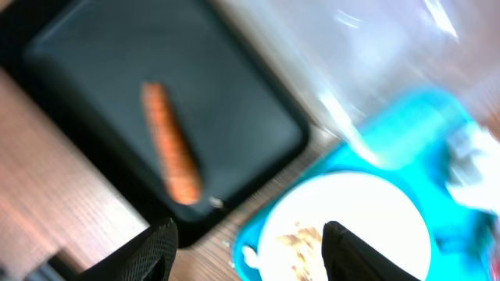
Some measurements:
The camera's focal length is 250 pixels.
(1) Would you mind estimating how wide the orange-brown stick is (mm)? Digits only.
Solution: 31
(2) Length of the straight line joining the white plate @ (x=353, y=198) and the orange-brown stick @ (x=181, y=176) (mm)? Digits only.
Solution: 190
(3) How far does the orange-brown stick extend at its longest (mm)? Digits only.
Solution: 132
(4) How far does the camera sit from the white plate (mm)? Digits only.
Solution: 282
